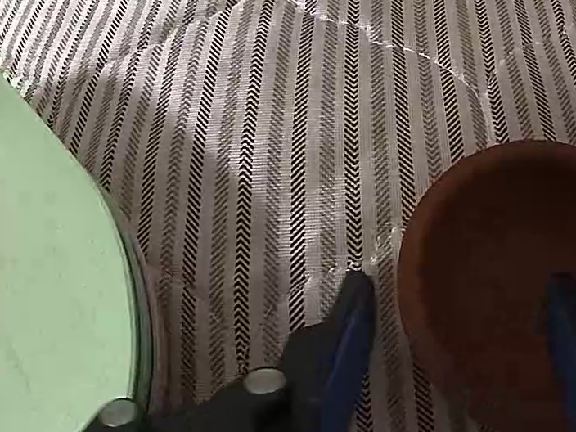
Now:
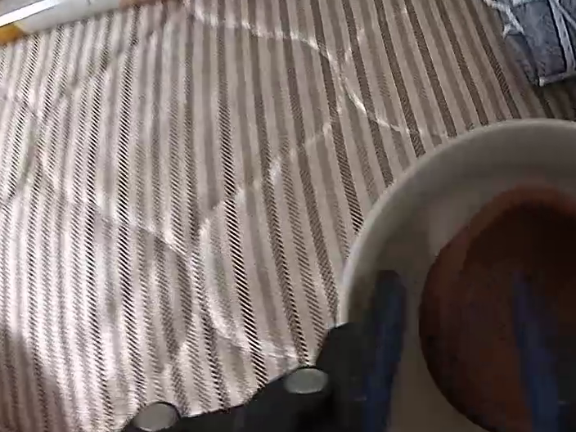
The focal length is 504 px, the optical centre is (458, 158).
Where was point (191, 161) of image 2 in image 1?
[479, 6]
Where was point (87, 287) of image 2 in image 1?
[342, 105]
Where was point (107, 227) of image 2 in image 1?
[375, 48]
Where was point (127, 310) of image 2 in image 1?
[400, 136]
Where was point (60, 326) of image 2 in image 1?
[293, 146]
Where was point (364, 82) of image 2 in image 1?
out of view
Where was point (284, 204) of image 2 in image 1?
out of view
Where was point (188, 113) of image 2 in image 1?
out of view
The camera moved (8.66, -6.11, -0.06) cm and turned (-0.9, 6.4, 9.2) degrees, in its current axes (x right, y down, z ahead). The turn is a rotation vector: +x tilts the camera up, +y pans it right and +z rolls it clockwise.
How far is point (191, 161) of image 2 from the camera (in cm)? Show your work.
Match in image 1: (479, 6)
Lens distortion: too large to triangulate
Depth ≈ 18.5 cm
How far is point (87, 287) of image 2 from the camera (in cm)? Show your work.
Match in image 1: (342, 105)
Lens distortion: too large to triangulate
Depth ≈ 15.0 cm
